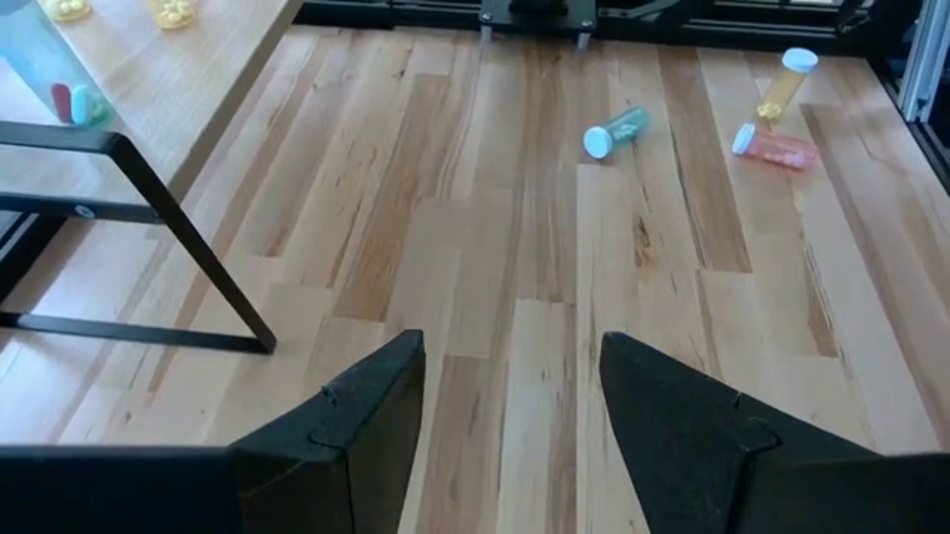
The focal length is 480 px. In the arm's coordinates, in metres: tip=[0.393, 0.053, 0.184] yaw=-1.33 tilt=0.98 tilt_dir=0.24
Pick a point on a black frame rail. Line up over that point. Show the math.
Black frame rail: pixel (31, 135)
Going straight down, the gripper lands at: (499, 511)
Gap right in the image ≈ -0.172 m
Gap up in the image ≈ 0.092 m
Image right, in the arm's axes = (cos(yaw), sin(yaw)) = (cos(-1.33), sin(-1.33)) = (0.238, -0.971)
Image up, in the arm's axes = (-sin(yaw), cos(yaw)) = (0.971, 0.238)
Move = gap right × image right + gap up × image up = -0.172 × (0.238, -0.971) + 0.092 × (0.971, 0.238) = (0.048, 0.189) m
Goal = tip + move = (0.393, 0.053) + (0.048, 0.189) = (0.441, 0.242) m
Length of the move = √(0.048² + 0.189²) = 0.195 m
Lined up to begin with (within 0.02 m)? 0.195 ≥ 0.02, so no
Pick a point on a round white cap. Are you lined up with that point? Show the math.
Round white cap: pixel (747, 132)
Going straight down, the gripper lands at: (499, 511)
Gap right in the image ≈ 0.219 m
Gap up in the image ≈ 0.289 m
Image right, in the arm's axes = (cos(yaw), sin(yaw)) = (cos(-1.33), sin(-1.33)) = (0.238, -0.971)
Image up, in the arm's axes = (-sin(yaw), cos(yaw)) = (0.971, 0.238)
Move = gap right × image right + gap up × image up = 0.219 × (0.238, -0.971) + 0.289 × (0.971, 0.238) = (0.333, -0.144) m
Goal = tip + move = (0.393, 0.053) + (0.333, -0.144) = (0.726, -0.091) m
Length of the move = √(0.333² + (-0.144)²) = 0.363 m
Lined up (within 0.02 m)? 0.363 ≥ 0.02, so no
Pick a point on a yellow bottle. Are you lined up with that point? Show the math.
Yellow bottle: pixel (799, 60)
Going straight down, the gripper lands at: (499, 511)
Gap right in the image ≈ 0.260 m
Gap up in the image ≈ 0.333 m
Image right, in the arm's axes = (cos(yaw), sin(yaw)) = (cos(-1.33), sin(-1.33)) = (0.238, -0.971)
Image up, in the arm's axes = (-sin(yaw), cos(yaw)) = (0.971, 0.238)
Move = gap right × image right + gap up × image up = 0.260 × (0.238, -0.971) + 0.333 × (0.971, 0.238) = (0.385, -0.173) m
Goal = tip + move = (0.393, 0.053) + (0.385, -0.173) = (0.778, -0.120) m
Length of the move = √(0.385² + (-0.173)²) = 0.422 m
Lined up (within 0.02 m)? 0.422 ≥ 0.02, so no
